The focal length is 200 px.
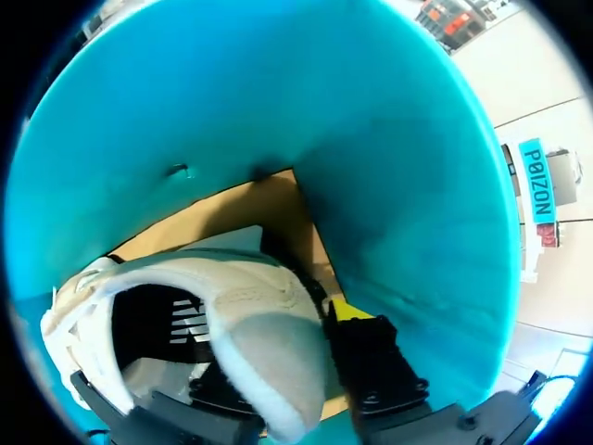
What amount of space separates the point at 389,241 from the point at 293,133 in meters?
0.076

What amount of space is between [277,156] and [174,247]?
10.6 centimetres

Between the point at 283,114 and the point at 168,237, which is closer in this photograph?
the point at 283,114

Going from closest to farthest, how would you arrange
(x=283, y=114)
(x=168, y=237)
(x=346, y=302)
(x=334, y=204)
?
1. (x=283, y=114)
2. (x=334, y=204)
3. (x=168, y=237)
4. (x=346, y=302)

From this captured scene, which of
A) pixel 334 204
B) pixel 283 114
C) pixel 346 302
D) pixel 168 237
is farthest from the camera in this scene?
pixel 346 302

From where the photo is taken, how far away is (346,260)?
123 mm

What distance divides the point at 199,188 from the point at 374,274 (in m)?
0.118

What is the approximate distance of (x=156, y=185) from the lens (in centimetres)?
8.0

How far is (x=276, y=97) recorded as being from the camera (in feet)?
0.217

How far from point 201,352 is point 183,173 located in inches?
4.16

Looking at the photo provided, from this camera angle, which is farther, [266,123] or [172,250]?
[172,250]

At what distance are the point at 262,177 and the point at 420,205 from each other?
120 mm

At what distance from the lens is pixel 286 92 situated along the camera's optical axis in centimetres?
6.4

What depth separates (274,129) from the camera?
8.9 cm

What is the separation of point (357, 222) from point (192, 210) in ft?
0.395

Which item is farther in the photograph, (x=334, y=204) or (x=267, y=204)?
(x=267, y=204)

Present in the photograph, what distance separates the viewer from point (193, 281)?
6.4 cm

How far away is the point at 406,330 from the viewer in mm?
80

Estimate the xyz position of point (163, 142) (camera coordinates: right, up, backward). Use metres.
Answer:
(-0.059, 0.035, -0.057)

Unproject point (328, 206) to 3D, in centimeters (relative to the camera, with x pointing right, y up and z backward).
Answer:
(1.1, 1.3, -11.4)

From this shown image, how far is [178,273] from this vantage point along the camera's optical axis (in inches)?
2.58

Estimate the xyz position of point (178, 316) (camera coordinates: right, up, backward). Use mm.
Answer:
(-80, -54, -89)

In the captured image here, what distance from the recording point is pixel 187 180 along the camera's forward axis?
3.72 inches
